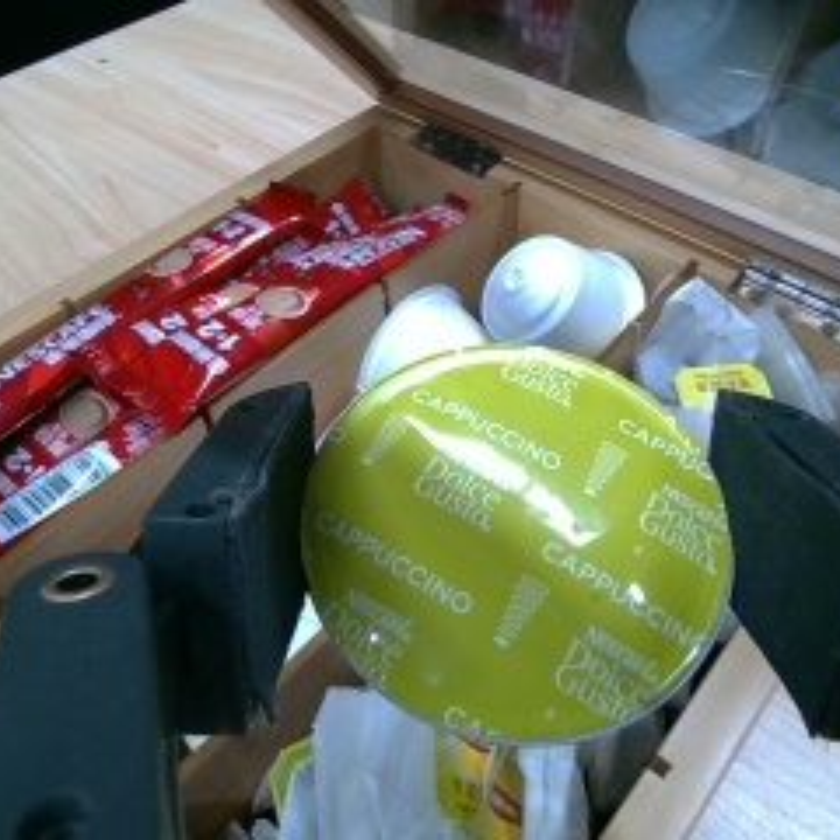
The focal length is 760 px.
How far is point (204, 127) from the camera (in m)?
0.439
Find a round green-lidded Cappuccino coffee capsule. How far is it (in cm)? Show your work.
Pixel: (516, 530)
Endpoints: (306, 544), (729, 544)
Size in pixels = 729 - 306 = 423 px
Physical size: about 4.6 cm
Depth = focal length * physical size / size in pixels = 760 * 4.6 / 423 = 8.3 cm
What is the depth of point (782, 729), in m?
0.220
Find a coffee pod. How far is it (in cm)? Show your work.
Pixel: (561, 292)
Endpoints: (489, 282), (637, 308)
Size in pixels = sqrt((637 - 489)^2 + (308 - 282)^2) = 150 px
Physical size: about 4.7 cm
Depth = focal length * physical size / size in pixels = 760 * 4.7 / 150 = 23.8 cm
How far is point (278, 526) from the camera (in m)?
0.079
